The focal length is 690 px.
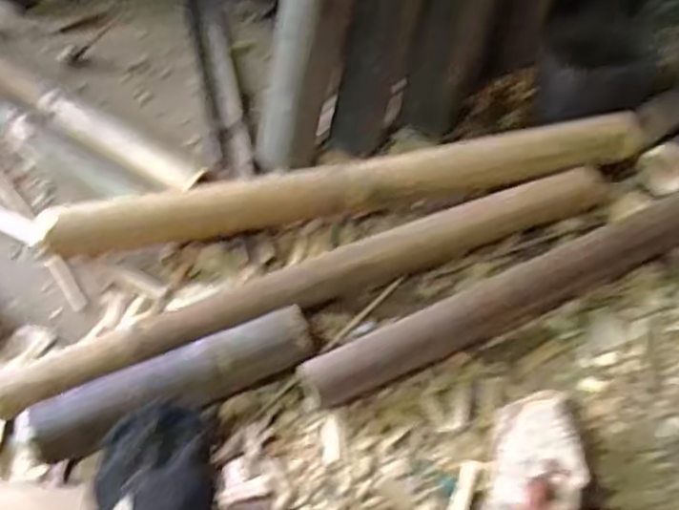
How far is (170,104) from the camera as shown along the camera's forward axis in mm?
947

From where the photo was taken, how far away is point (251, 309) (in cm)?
68.6

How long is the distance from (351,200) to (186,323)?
0.22 metres

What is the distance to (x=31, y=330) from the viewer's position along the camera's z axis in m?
0.73

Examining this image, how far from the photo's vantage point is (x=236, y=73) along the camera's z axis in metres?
0.96

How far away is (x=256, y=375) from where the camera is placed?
25.09 inches

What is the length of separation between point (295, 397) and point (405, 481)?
133mm

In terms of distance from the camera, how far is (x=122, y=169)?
0.82 metres

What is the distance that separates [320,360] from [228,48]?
1.800 ft

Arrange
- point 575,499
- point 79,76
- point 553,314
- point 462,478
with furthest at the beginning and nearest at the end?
point 79,76
point 553,314
point 462,478
point 575,499

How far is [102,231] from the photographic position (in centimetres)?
73.5

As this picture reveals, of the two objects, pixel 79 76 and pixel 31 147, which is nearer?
pixel 31 147

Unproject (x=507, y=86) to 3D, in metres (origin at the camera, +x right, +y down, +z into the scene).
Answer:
(0.225, -0.225, 0.921)

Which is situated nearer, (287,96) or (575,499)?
(575,499)

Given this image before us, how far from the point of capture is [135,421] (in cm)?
52.4

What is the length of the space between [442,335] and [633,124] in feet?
1.11

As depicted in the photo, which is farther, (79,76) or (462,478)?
(79,76)

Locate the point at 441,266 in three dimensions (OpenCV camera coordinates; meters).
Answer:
(0.112, 0.013, 0.757)

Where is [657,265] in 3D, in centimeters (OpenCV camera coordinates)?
(34.2, 1.2, 74.1)

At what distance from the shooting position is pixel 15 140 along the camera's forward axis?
88.4 centimetres

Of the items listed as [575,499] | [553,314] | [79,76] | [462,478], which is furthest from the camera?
[79,76]

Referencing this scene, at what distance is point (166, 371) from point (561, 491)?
1.156 ft

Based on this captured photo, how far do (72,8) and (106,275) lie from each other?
0.59 metres
